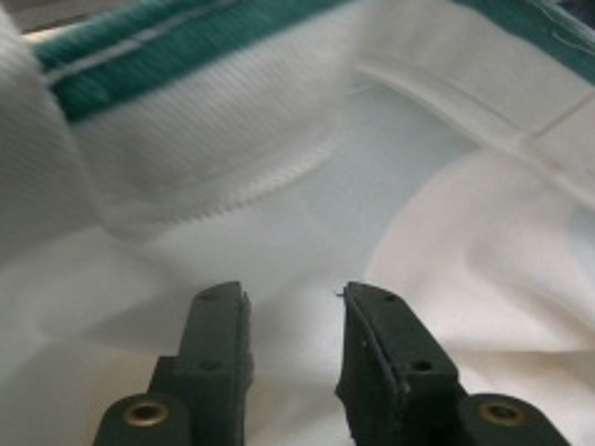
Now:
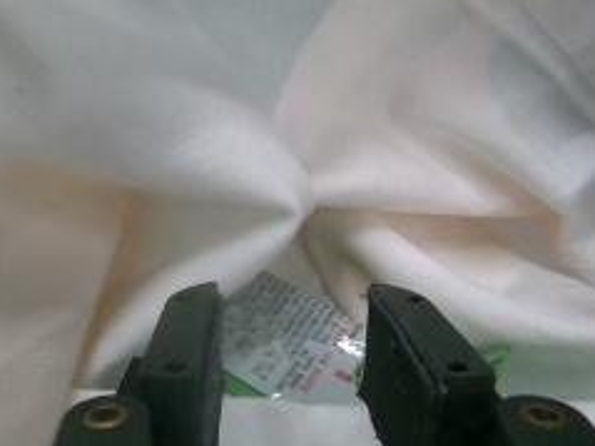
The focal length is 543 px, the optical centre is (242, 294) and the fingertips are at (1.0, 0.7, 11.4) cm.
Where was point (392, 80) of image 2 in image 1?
[472, 235]
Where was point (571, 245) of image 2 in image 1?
out of view
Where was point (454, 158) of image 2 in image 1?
[529, 301]
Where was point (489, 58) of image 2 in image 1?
[566, 220]
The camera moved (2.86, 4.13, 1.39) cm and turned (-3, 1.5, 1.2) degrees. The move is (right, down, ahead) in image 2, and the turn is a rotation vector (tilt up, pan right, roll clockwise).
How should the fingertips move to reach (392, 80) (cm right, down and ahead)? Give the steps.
In image 1: (472, 235)
Lens distortion: small
Without the rotation = (472, 235) rotated by (3, -1.5, -1.2) degrees = (455, 202)
Disparity in y = 202 - 80 = 122 px
Pixels from centre = 202 - 294 = -92 px
Depth = (focal length * move down - pixels from centre * move ahead) / disparity = (543 * 4.13 - (-92) * 1.39) / 122 = (2242.59 - (-127.88)) / 122 = 2370.47 / 122 = 19.4 cm
Right of the camera = (x - centre x) * depth / focal length = (392 - 242) * 19.4 / 543 = 5.4 cm
Down from the camera = (y - centre y) * depth / focal length = (80 - 294) * 19.4 / 543 = -7.6 cm
Offset = (right, down, depth) - fingertips = (5.4, -7.6, 19.4) - (1.0, 0.7, 11.4) = (4.4, -8.3, 8.0) cm
Between the fingers? no
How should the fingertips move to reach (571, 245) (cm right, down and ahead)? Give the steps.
In image 1: out of view, so can't triangulate
Estimated depth ≈ 20.9 cm
Right of the camera = (x - centre x) * depth / focal length = (571 - 242) * 20.9 / 543 = 12.7 cm
Down from the camera = (y - centre y) * depth / focal length = (245 - 294) * 20.9 / 543 = -1.9 cm
Offset = (right, down, depth) - fingertips = (12.7, -1.9, 20.9) - (1.0, 0.7, 11.4) = (11.7, -2.6, 9.5) cm
Between the fingers? no
